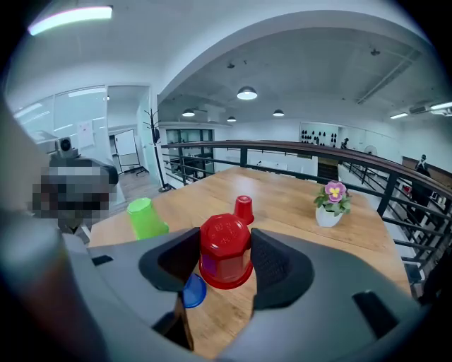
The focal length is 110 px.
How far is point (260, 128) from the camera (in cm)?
542.9
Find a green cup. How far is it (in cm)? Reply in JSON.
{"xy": [146, 218], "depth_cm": 15.4}
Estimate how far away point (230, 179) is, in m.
0.653
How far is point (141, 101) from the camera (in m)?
2.019
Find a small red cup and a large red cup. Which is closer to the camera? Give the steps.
Small red cup: at (244, 211), depth ≈ 30.4 cm
Large red cup: at (224, 250), depth ≈ 7.7 cm
Depths: 7.7 < 30.4
Closer to the camera: large red cup
